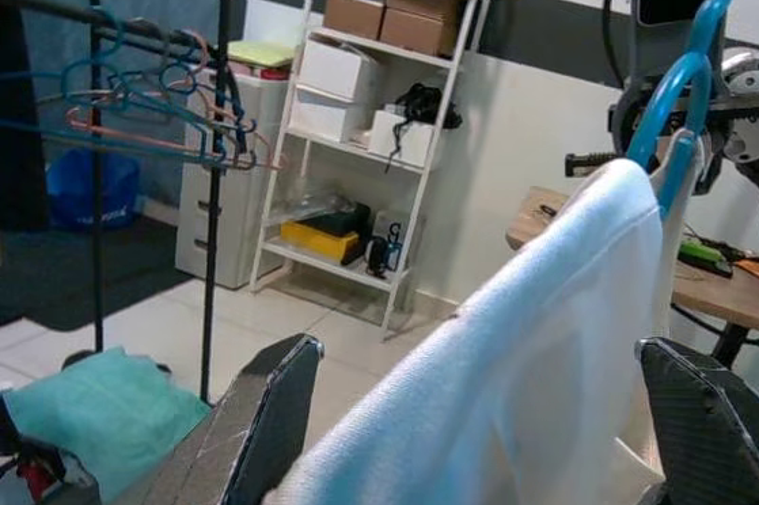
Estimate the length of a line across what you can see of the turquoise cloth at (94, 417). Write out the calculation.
Physical size ~ 21.4 cm
Edges: (67, 450), (144, 357)
Size in pixels = sqrt((144 - 67)**2 + (450 - 357)**2) = 121 px
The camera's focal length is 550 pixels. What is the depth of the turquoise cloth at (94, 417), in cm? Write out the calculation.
Distance from the camera = focal length * physical size / size in pixels = 550 * 21.4 / 121 = 97.3 cm
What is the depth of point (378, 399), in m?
0.075
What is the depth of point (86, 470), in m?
0.905
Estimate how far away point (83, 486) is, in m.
0.912
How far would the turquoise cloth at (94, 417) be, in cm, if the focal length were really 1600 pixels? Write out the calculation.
Distance from the camera = focal length * physical size / size in pixels = 1600 * 21.4 / 121 = 283.0 cm
